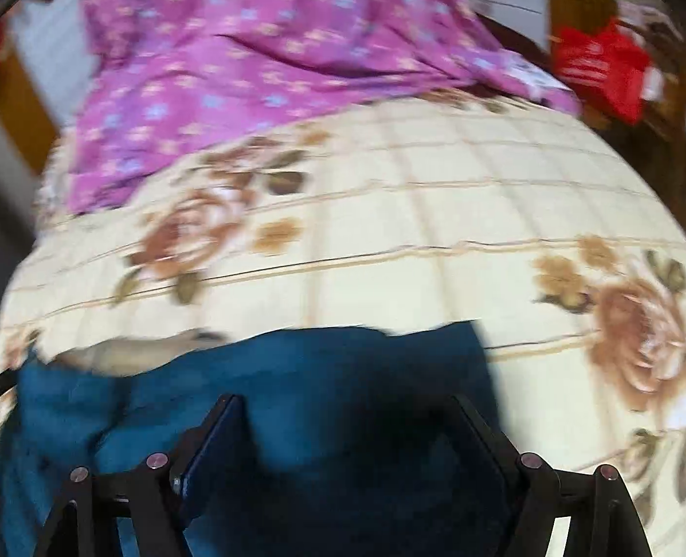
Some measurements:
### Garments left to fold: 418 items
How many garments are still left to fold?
There are 418 garments left to fold.

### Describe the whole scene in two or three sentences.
A dark teal cloth lies on a cream sheet patterned with roses and grid lines, with the black jaws of a gripper in front of it. A pink-purple cloth with a small star or flower pattern is spread at the far end. A bright red bag-like item is visible in the top right corner.

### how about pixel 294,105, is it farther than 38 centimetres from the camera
Yes

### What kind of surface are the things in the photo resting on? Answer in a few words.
A cream floral fabric sheet

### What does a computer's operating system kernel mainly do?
It manages the hardware and shares resources such as memory and processor time among programs.

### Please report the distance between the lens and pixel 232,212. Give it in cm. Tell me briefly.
Looks like 34.1 centimetres.

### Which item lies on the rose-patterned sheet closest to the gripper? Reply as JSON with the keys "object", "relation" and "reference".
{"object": "dark teal cloth", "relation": "on", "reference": "rose-patterned sheet"}

